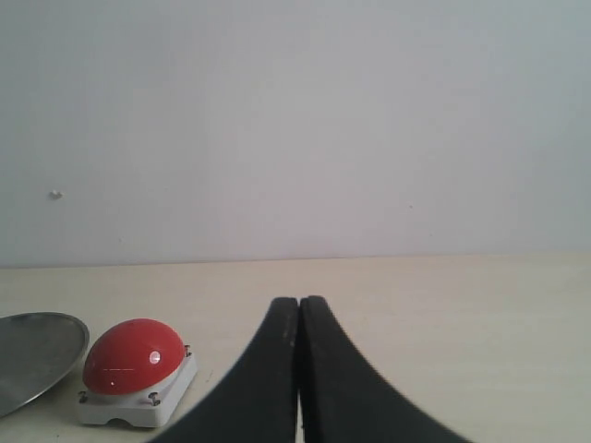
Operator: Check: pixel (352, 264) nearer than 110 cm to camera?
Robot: Yes.
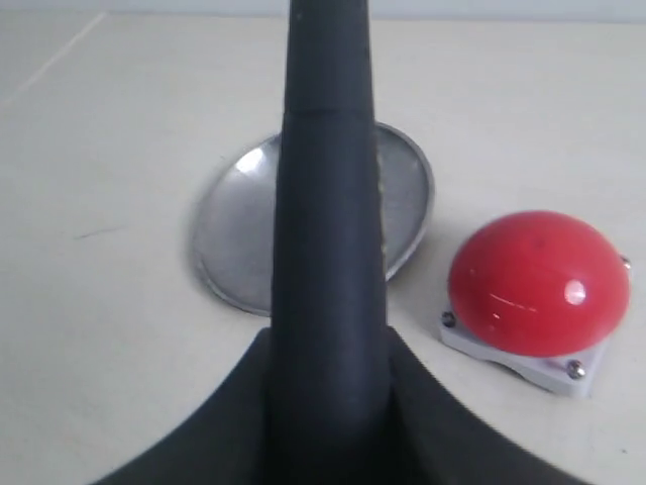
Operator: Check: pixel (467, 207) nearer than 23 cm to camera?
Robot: No.
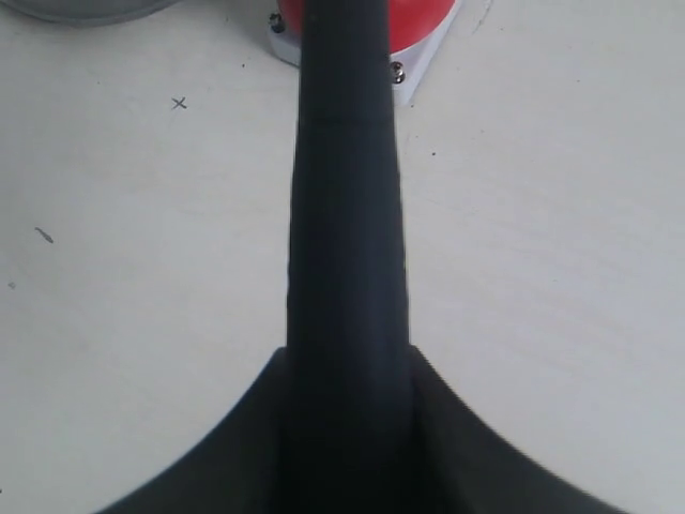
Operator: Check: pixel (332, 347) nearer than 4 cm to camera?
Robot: No.
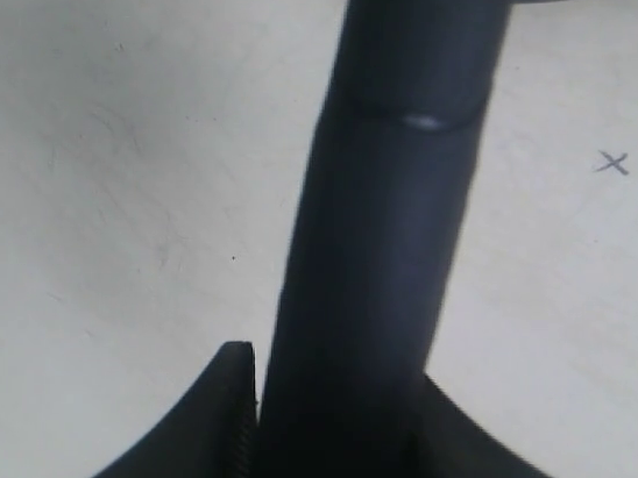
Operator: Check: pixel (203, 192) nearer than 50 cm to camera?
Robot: Yes.
